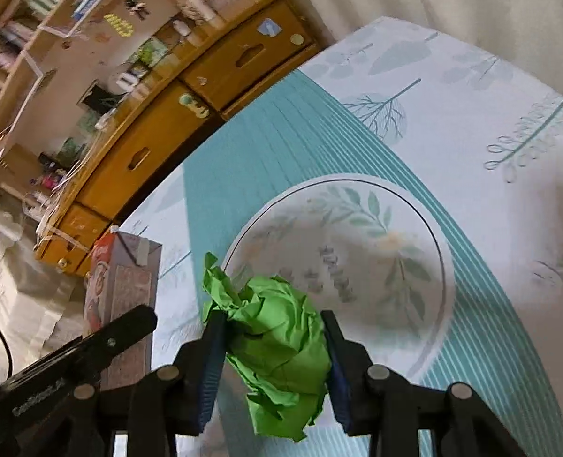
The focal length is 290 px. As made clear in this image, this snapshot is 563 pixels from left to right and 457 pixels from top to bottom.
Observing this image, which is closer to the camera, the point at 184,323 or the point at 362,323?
the point at 362,323

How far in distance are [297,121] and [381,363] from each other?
265 millimetres

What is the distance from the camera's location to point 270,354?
0.094m

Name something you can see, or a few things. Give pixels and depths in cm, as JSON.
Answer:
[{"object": "crumpled green paper ball", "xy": [280, 342], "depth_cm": 9.5}, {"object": "round plate", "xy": [435, 295], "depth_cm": 15.9}]

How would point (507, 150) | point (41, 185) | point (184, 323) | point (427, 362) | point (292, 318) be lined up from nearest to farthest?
1. point (292, 318)
2. point (427, 362)
3. point (507, 150)
4. point (184, 323)
5. point (41, 185)

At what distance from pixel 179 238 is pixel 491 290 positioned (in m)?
0.325

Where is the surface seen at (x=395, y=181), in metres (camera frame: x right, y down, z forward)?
(0.090, -0.038, 0.213)

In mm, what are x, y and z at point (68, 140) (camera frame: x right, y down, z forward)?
(-980, -424, 1020)

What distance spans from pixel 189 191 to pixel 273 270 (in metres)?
0.203

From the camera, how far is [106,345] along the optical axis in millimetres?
123

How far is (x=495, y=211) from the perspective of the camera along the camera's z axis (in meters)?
0.157

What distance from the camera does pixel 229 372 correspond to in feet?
0.701

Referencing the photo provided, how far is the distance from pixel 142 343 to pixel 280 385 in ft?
0.364

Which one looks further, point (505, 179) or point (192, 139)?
point (192, 139)

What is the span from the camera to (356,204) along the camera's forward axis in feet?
0.734

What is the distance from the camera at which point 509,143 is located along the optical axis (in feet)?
0.546

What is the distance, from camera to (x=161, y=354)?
26.8 cm

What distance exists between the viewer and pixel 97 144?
76.7 cm
